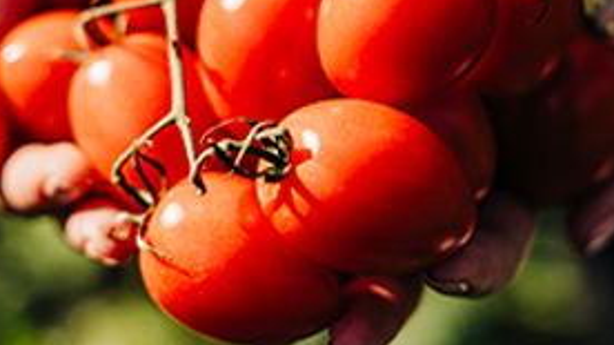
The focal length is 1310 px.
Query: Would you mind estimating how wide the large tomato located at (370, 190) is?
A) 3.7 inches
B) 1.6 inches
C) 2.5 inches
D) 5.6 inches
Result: B) 1.6 inches
